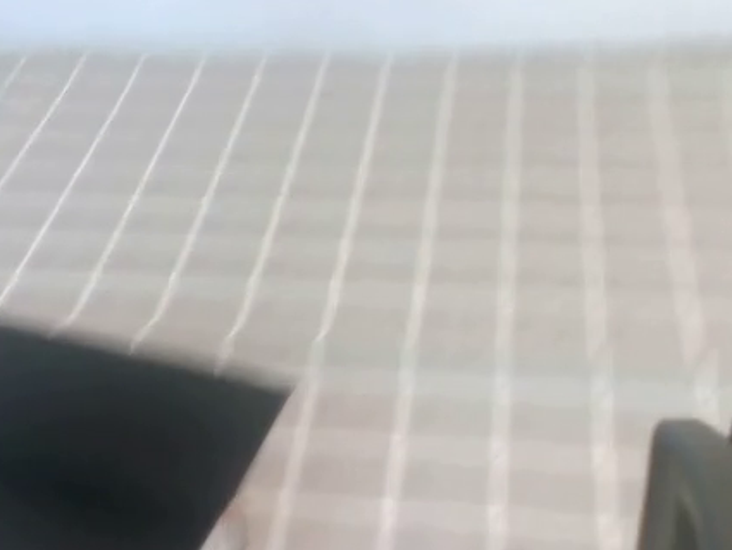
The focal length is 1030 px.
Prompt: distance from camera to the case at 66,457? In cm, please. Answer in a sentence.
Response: I'd estimate 44.7 centimetres.

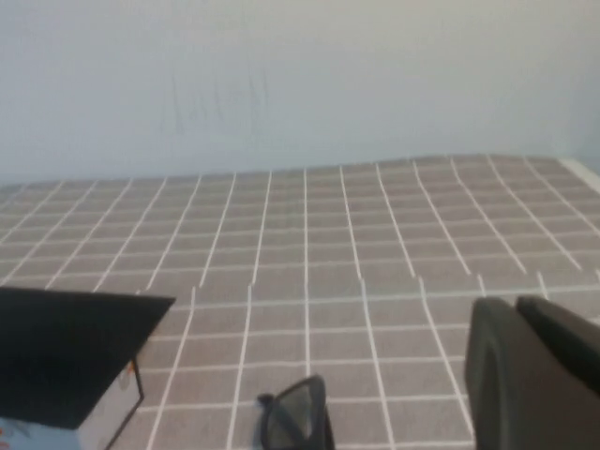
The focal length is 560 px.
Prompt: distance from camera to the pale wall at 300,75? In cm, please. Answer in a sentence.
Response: I'd estimate 71.9 centimetres.

